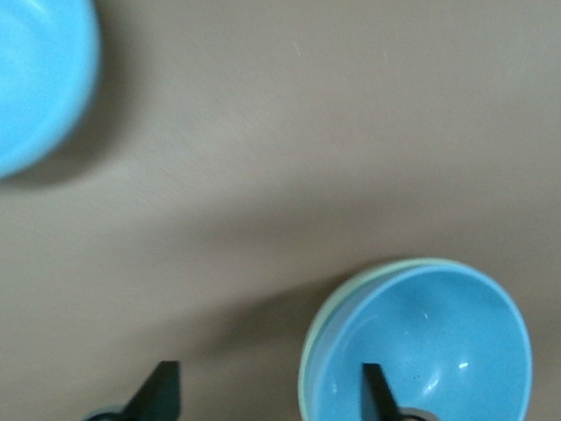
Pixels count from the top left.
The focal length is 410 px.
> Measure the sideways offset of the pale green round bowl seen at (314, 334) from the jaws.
right: 2.1cm
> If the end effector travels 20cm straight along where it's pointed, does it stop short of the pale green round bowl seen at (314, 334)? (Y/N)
N
